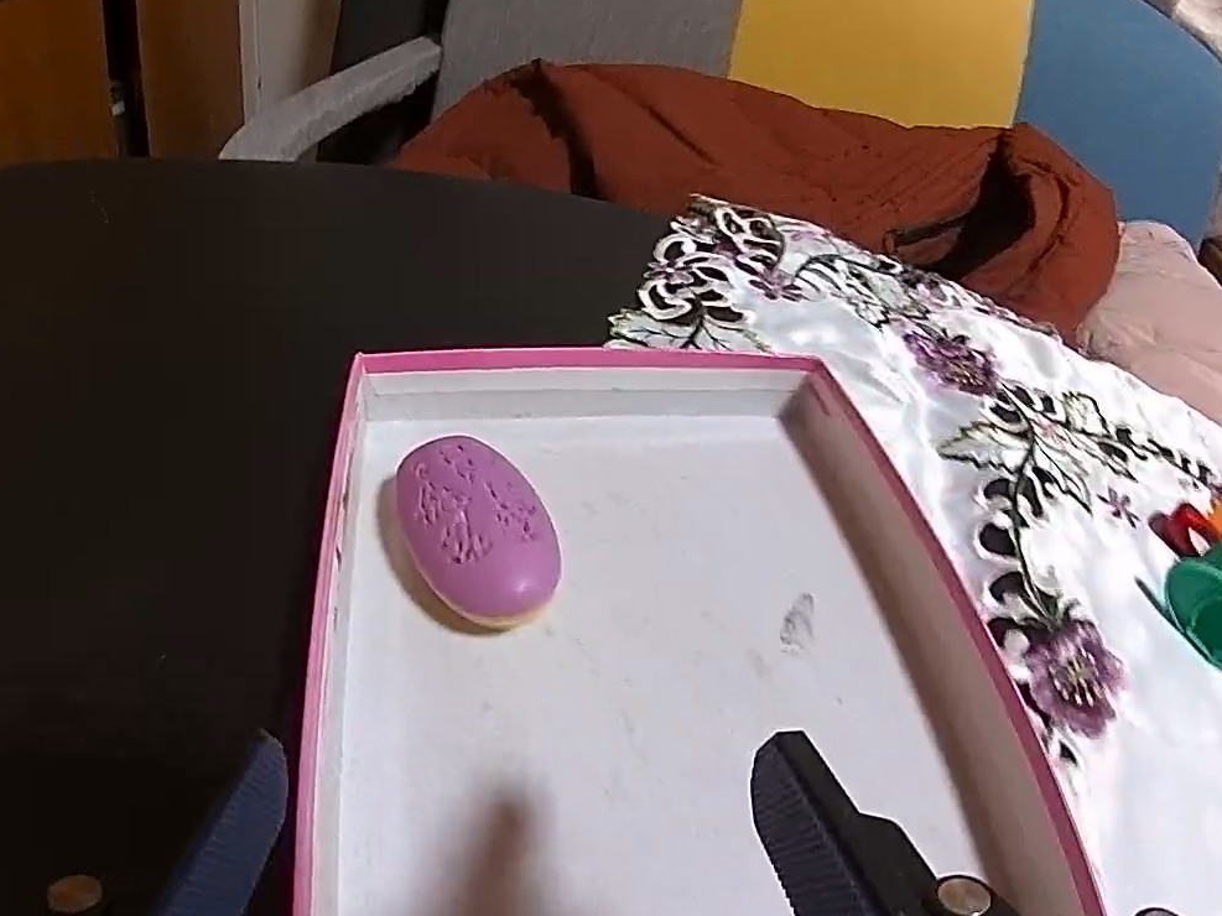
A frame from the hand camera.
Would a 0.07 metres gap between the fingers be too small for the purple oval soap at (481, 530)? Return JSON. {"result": false}
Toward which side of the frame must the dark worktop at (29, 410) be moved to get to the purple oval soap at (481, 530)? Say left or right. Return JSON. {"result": "right"}
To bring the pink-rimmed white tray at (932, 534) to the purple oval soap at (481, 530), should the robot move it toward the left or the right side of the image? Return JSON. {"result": "left"}
